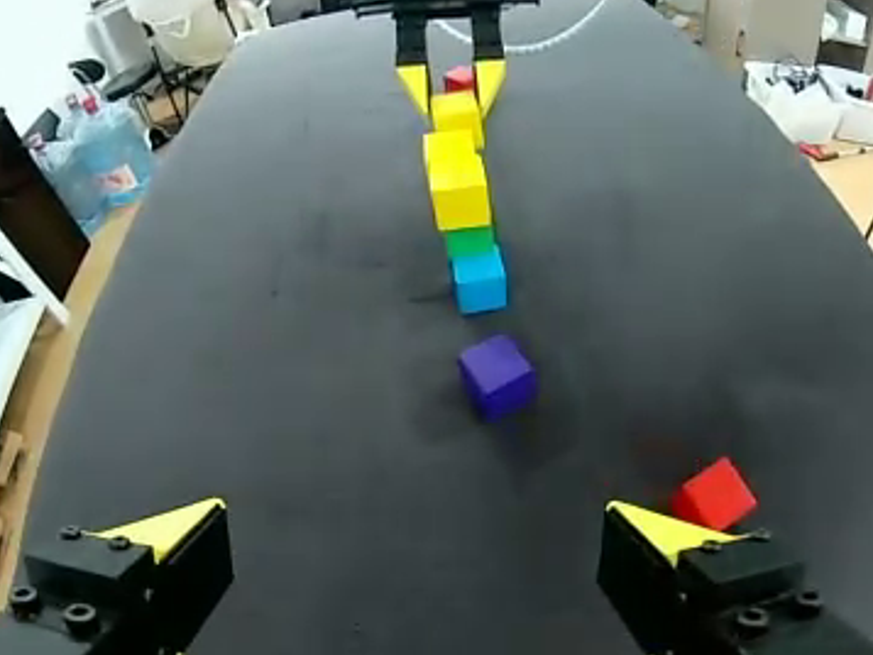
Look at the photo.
[request] How wide should I open the fingers to get around the small purple cube located at column 495, row 370 in m?
[reply] roughly 0.035 m
[request] I'd like to know the distance between the yellow cube located at column 463, row 206 and the blue cube located at column 478, row 274. In m, please.
[reply] roughly 0.047 m
[request] At what distance from the camera does the red cube located at column 712, row 499 appear in m?
[reply] roughly 0.203 m
[request] Tell me how far into the scene the small purple cube located at column 495, row 370 sits, measured from the camera. In m, please.
[reply] roughly 0.268 m
